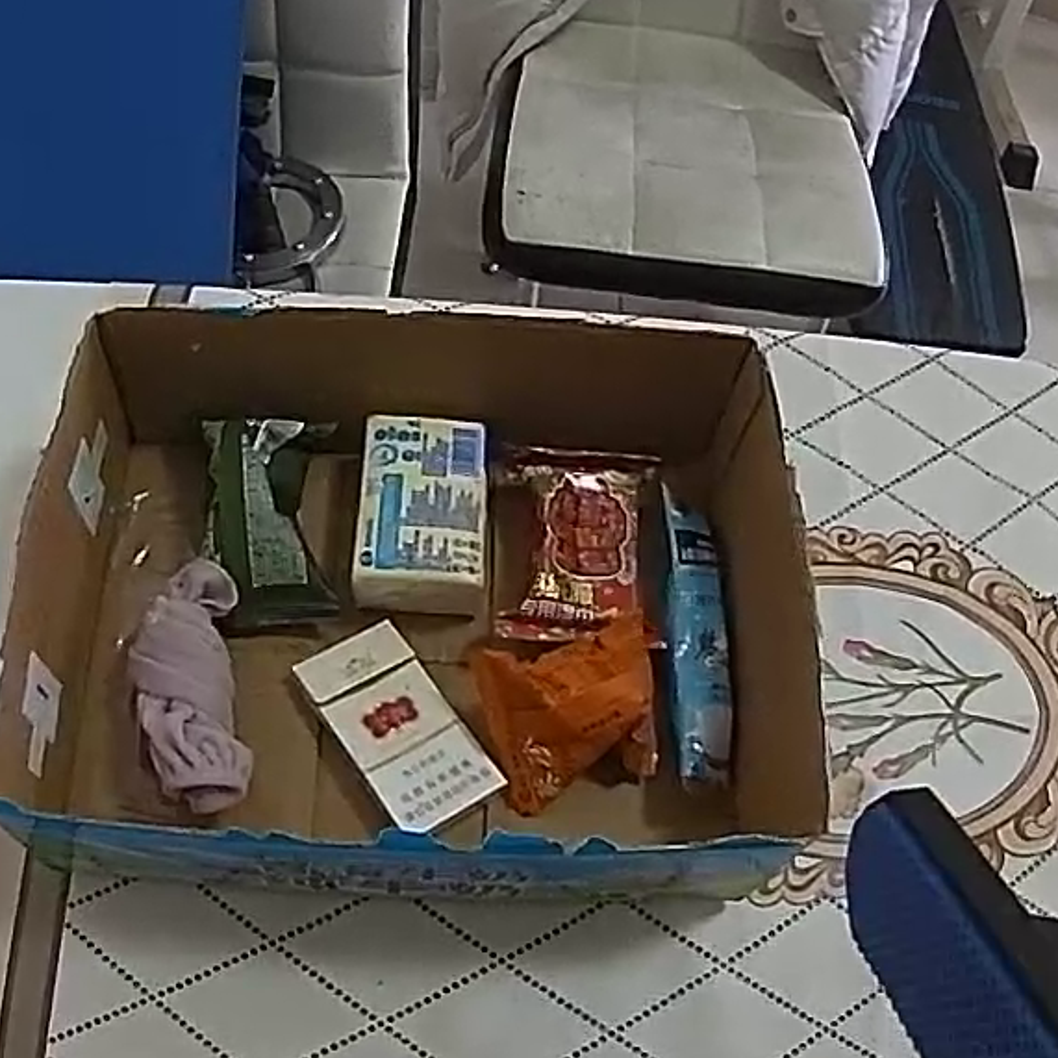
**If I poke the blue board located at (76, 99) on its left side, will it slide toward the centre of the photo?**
yes

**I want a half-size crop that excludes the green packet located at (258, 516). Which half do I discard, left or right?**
left

